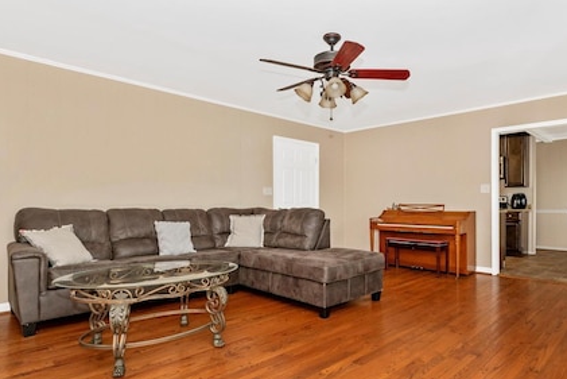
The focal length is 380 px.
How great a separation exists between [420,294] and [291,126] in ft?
11.4

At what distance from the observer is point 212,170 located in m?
5.35

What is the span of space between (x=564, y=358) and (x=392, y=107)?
3.85 metres

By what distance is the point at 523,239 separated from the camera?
7.00 m

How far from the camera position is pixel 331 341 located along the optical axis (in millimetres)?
2785

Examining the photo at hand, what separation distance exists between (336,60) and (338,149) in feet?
15.1

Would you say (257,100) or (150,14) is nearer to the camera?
(150,14)

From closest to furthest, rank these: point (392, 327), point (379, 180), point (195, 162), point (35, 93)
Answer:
1. point (392, 327)
2. point (35, 93)
3. point (195, 162)
4. point (379, 180)

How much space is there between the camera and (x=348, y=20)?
289 centimetres

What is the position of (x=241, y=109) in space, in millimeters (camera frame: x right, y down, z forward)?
(-593, -1176, 5706)

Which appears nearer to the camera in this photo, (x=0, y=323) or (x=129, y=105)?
(x=0, y=323)

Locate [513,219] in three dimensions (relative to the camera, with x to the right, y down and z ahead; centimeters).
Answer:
(433, 56, 678)

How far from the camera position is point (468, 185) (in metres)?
5.43

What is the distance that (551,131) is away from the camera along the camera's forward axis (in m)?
6.58

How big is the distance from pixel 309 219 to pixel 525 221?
17.0 feet

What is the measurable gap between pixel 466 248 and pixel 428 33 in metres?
3.31

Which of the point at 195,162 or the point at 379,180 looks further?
the point at 379,180

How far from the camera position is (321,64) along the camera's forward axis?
110 inches

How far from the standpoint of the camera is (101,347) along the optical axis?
8.27 ft

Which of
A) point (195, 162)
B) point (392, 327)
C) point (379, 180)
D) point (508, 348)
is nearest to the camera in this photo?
point (508, 348)

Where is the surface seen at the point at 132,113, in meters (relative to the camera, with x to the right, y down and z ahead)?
(-1.75, -0.89, 4.65)

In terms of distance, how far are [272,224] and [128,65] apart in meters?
2.39

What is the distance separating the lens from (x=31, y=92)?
3.98 m
